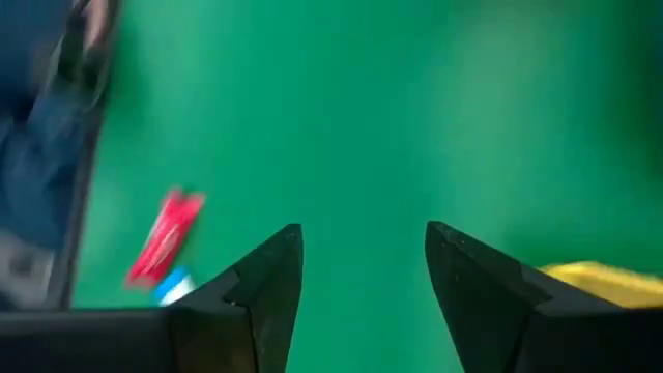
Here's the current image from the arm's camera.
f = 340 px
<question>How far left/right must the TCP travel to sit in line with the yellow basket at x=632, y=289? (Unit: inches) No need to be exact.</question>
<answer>right by 6 inches</answer>
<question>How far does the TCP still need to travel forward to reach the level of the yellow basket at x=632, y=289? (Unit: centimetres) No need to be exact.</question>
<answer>approx. 6 centimetres</answer>
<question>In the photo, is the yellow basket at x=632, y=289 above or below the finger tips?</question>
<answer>below</answer>
